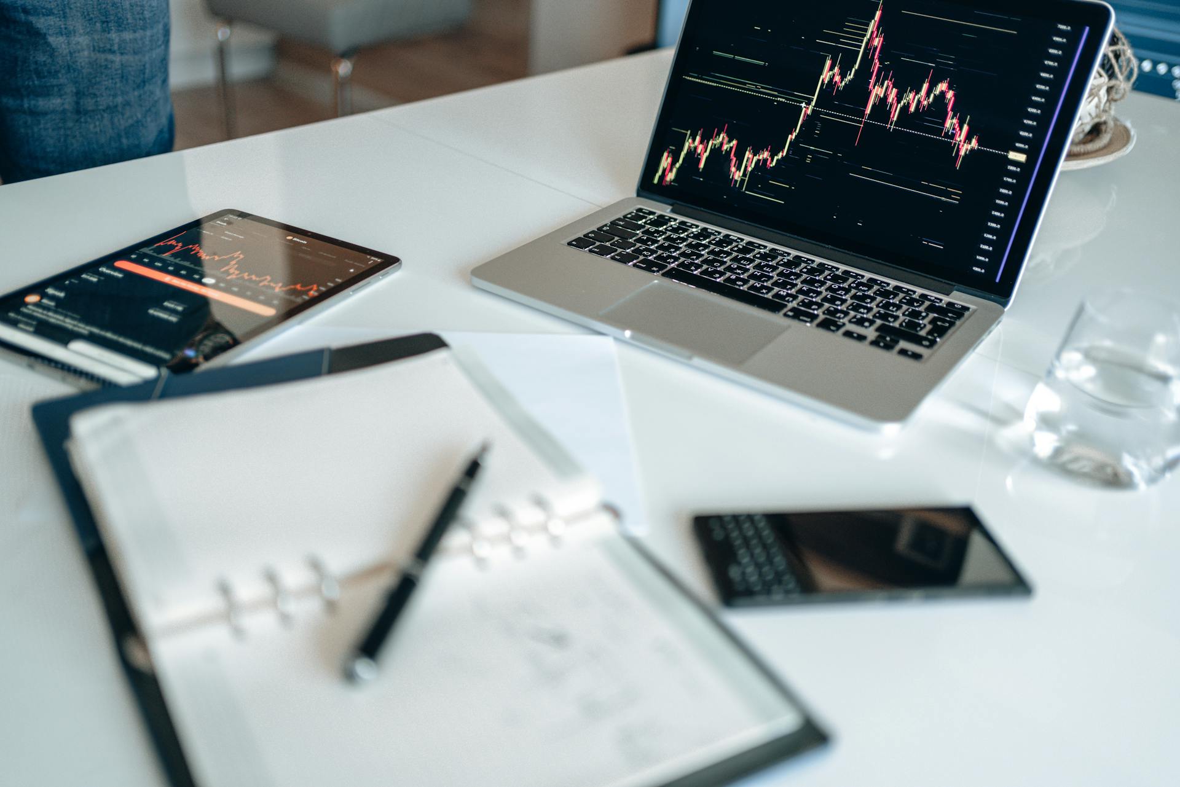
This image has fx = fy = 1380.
Q: what depth is the laptop keyboard at (779, 282) at
Options: 48 centimetres | 157 centimetres | 87 centimetres
A: 87 centimetres
Q: how far is it the black smartphone at (853, 557) to the black pen at (409, 579)
Options: 20 centimetres | 9 centimetres | 45 centimetres
A: 20 centimetres
Q: Guess how far the phone keyboard at (746, 559) is from the lens.
Options: 38 centimetres | 63 centimetres | 23 centimetres
A: 63 centimetres
Q: So how far away from us is the blank notebook page at (300, 480) in this picture?
Options: 21 centimetres | 36 centimetres | 61 centimetres
A: 61 centimetres
